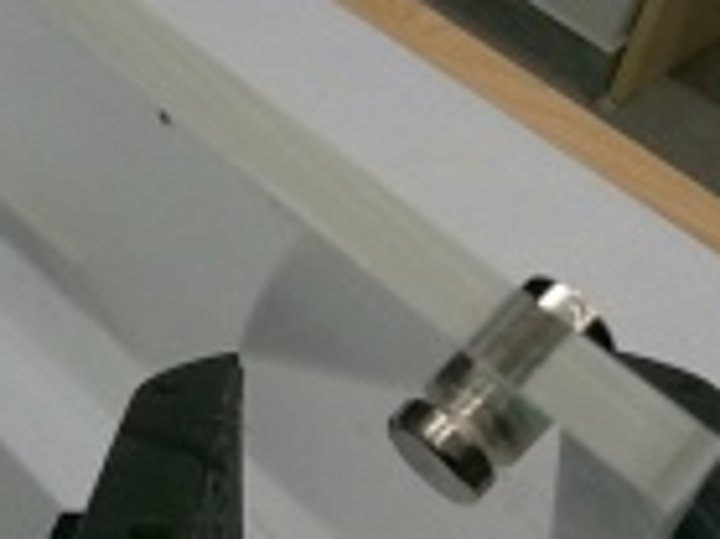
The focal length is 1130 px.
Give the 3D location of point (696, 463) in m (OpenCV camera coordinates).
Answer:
(0.024, 0.014, 0.081)

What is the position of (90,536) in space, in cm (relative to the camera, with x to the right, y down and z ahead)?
(-1.8, 1.8, 7.3)

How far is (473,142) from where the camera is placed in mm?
458

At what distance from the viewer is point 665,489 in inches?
3.17

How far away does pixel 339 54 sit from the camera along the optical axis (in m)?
0.485

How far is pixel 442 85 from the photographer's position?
0.481 meters

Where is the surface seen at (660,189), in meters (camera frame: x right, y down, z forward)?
(0.128, -0.033, 0.491)

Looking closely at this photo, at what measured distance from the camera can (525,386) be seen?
8.5cm

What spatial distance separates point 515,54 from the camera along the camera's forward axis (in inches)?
65.65

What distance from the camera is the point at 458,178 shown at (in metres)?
0.438

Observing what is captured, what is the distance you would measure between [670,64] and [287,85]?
1.330 m

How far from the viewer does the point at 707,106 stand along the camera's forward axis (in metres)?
1.654

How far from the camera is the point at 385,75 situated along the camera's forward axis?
48.0cm
